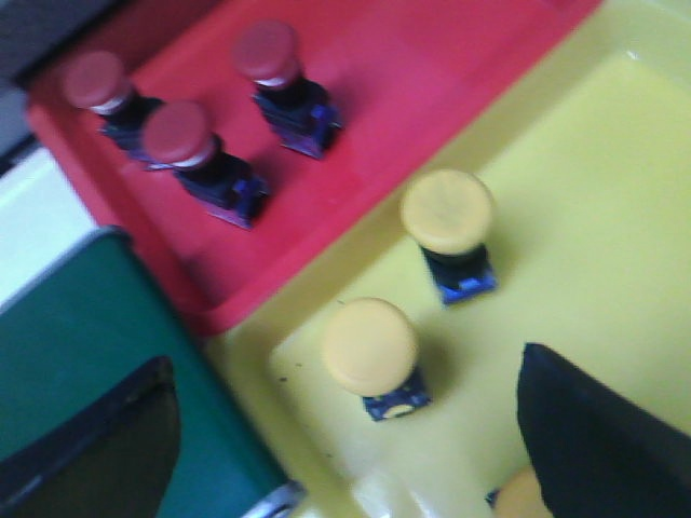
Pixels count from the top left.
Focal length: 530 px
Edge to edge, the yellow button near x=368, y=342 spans 3.6 cm.
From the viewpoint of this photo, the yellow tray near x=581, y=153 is 29.7 cm away.
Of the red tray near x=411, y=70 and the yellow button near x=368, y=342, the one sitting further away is the red tray.
